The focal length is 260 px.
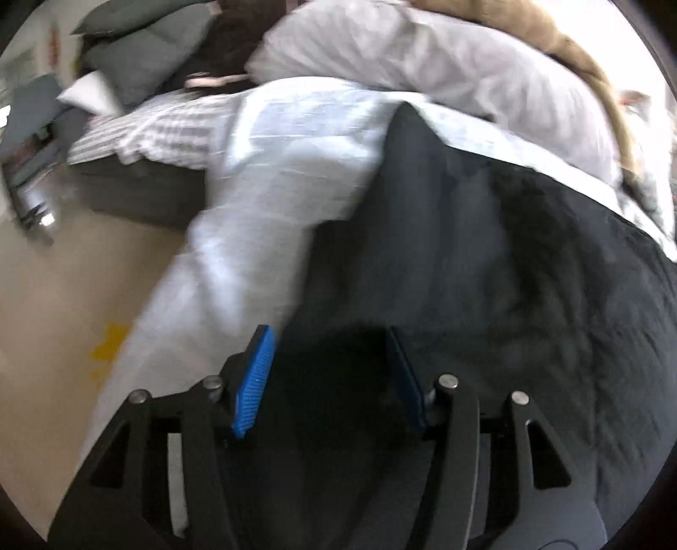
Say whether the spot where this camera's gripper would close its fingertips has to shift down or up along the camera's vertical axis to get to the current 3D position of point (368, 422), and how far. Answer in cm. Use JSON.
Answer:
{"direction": "down", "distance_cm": 3.2}

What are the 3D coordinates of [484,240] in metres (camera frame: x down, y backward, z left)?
(-0.025, -0.164, -0.112)

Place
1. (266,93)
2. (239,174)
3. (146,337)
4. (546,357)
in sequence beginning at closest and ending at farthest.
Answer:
(546,357)
(146,337)
(239,174)
(266,93)

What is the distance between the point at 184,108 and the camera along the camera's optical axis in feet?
1.370

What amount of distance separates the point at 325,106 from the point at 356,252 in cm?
31.8

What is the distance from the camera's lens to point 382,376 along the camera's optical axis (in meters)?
0.113

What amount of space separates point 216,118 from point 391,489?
1.716 ft

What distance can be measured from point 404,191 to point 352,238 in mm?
51

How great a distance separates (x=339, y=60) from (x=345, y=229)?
0.401 m

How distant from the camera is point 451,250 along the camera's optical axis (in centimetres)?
15.7

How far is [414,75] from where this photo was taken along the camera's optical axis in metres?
0.326

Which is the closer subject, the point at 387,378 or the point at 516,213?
the point at 387,378

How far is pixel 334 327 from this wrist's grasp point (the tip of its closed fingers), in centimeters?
1.1

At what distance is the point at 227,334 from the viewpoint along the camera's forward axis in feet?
0.472

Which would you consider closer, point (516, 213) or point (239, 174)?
point (516, 213)

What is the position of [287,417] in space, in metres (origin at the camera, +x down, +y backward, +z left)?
(0.066, -0.106, 0.019)

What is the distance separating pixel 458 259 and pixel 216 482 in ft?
0.549

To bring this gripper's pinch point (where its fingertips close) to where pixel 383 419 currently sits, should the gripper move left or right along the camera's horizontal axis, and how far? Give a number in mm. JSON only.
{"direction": "right", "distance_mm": 24}

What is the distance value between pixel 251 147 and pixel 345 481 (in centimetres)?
39.7

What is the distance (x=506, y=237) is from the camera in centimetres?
16.6

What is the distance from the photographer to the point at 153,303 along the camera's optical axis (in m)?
0.158

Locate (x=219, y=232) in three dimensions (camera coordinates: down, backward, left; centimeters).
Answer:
(-3.5, -19.9, 9.0)

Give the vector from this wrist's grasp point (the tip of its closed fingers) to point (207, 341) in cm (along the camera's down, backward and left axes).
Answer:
(0.6, -1.0, 7.3)

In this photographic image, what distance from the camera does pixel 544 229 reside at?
0.155 m

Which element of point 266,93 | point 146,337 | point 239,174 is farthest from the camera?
point 266,93

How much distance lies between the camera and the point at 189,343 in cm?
14.0
